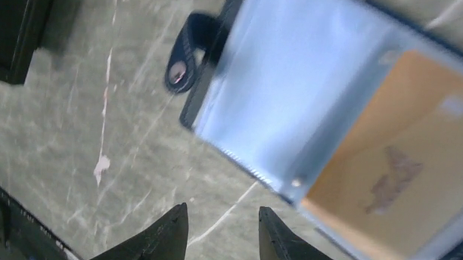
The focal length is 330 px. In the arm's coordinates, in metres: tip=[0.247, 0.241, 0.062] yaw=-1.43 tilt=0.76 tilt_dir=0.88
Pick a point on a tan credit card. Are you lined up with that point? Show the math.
Tan credit card: at (439, 135)
Spot straight below the gripper: (265, 183)
Offset right in the picture ≈ 0.078 m
Offset up in the picture ≈ 0.036 m
Picture right, in the arm's axes = (cos(yaw), sin(yaw)) = (cos(-1.43), sin(-1.43)) = (0.140, -0.990)
Picture up, in the arm's axes = (-sin(yaw), cos(yaw)) = (0.990, 0.140)
Move = offset right * picture right + offset up * picture up = 0.078 * (0.140, -0.990) + 0.036 * (0.990, 0.140) = (0.047, -0.072) m
Target = tip + move = (0.247, 0.241) + (0.047, -0.072) = (0.294, 0.169) m
Length of the move = sqrt(0.047^2 + (-0.072)^2) = 0.086 m
Lined up (within 0.02 m)? 0.086 >= 0.02, so no
